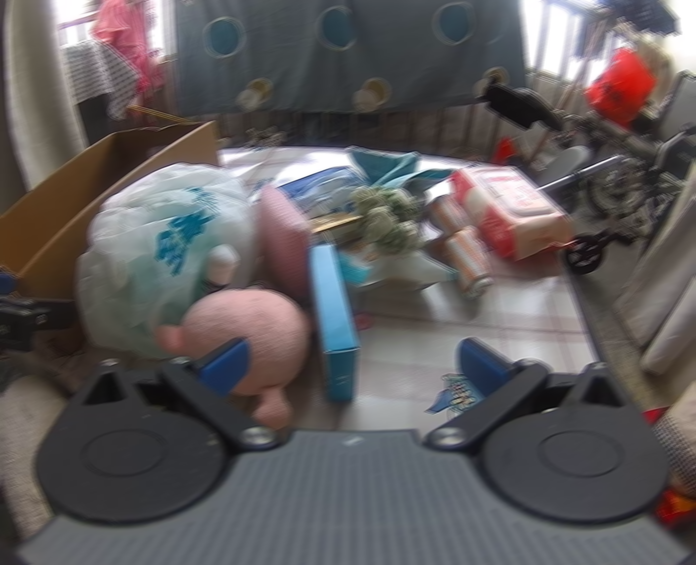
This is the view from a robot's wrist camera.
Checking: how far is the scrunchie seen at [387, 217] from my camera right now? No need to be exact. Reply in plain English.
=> The scrunchie seen at [387, 217] has a depth from the camera of 12 inches.
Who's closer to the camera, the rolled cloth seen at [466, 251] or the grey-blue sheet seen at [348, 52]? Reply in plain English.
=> Comparing how far the rolled cloth seen at [466, 251] and the grey-blue sheet seen at [348, 52] are from the camera, the nearer is the rolled cloth.
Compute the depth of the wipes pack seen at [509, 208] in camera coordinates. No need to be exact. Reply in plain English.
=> The wipes pack seen at [509, 208] is at a depth of 15 inches.
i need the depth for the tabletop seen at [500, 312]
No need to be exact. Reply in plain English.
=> The photo places the tabletop seen at [500, 312] at a depth of 12 inches.
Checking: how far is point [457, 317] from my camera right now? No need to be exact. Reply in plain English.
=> The photo places point [457, 317] at a depth of 12 inches.
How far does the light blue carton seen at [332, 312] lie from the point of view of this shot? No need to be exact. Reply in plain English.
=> The distance between the lens and the light blue carton seen at [332, 312] is 9 inches.
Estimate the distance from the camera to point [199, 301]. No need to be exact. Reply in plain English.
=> Point [199, 301] lies at roughly 9 inches from the camera.
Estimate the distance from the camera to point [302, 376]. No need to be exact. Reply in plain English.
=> Point [302, 376] is at a depth of 10 inches.
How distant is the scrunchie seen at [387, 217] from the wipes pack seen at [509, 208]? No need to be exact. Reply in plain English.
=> A string stretched from the wipes pack seen at [509, 208] to the scrunchie seen at [387, 217] would measure 7 inches.
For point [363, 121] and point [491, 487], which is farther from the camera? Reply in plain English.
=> Seen from the camera, of point [363, 121] and point [491, 487] the further one is point [363, 121].
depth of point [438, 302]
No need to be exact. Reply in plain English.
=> In camera coordinates, point [438, 302] has a depth of 13 inches.
